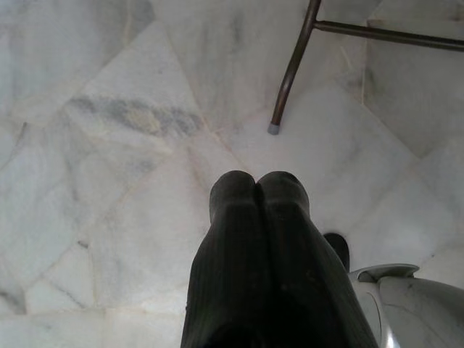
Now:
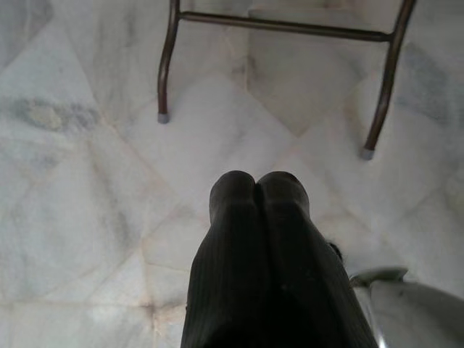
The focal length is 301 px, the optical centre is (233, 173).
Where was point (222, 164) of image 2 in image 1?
[334, 181]
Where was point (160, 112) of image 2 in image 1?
[273, 123]
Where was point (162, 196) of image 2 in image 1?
hidden
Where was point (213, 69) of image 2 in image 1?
[327, 80]
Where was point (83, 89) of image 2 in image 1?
[184, 93]
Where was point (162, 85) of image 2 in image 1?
[284, 96]
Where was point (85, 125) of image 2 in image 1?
[186, 131]
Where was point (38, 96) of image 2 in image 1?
[136, 97]
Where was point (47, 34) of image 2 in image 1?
[147, 35]
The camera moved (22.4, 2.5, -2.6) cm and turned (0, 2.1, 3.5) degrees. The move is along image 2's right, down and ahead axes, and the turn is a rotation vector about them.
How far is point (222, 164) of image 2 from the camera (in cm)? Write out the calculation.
In image 1: (334, 181)
Lens distortion: small
With the camera's turn undone = (334, 181) rotated by (0, -2.1, -3.5) degrees = (322, 175)
Parallax in x = 322 - 222 = 100 px
Pixels from centre = 322 - 233 = 89 px
Depth = (focal length * move right - pixels from centre * move ahead) / parallax = (301 * 22.4 - 89 * (-2.6)) / 100 = (6742.4 - (-231.4)) / 100 = 6973.8 / 100 = 69.7 cm
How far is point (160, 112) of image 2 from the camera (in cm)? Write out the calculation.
In image 1: (273, 123)
Lens distortion: small
With the camera's turn undone = (273, 123) rotated by (0, -2.1, -3.5) degrees = (259, 121)
Parallax in x = 259 - 160 = 99 px
Pixels from centre = 259 - 233 = 26 px
Depth = (focal length * move right - pixels from centre * move ahead) / parallax = (301 * 22.4 - 26 * (-2.6)) / 99 = (6742.4 - (-67.6)) / 99 = 6810 / 99 = 68.8 cm
